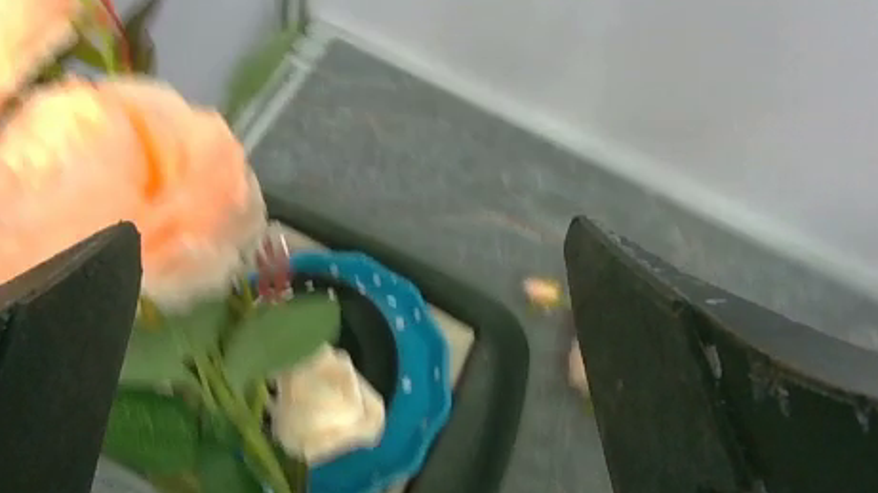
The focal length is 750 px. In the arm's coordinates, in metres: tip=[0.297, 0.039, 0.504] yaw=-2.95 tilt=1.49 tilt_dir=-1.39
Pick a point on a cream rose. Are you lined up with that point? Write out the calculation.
Cream rose: at (326, 414)
Going straight down, the gripper lands at: (296, 447)
Error right in the image ~ 0.011 m
Error up in the image ~ 0.011 m
Image right, in the arm's axes = (cos(yaw), sin(yaw)) = (cos(-2.95), sin(-2.95)) = (-0.982, -0.190)
Image up, in the arm's axes = (-sin(yaw), cos(yaw)) = (0.190, -0.982)
Move = error right * image right + error up * image up = 0.011 * (-0.982, -0.190) + 0.011 * (0.190, -0.982) = (-0.009, -0.013) m
New position = tip + move = (0.297, 0.039) + (-0.009, -0.013) = (0.288, 0.026) m
Length of the move = sqrt((-0.009)**2 + (-0.013)**2) = 0.016 m
Lined up (within 0.02 m)? 0.016 < 0.02, so yes
